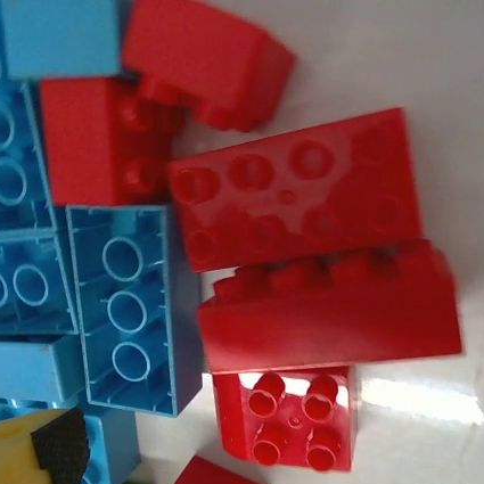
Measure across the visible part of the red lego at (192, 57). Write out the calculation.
Real size ≈ 4.1 cm
Opposite edges: (128, 30), (281, 95)
Apparent size = √((281 − 128)² + (95 − 30)²) = 166 px
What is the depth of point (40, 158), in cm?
12.4
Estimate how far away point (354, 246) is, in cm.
11.2
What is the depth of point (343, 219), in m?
0.11
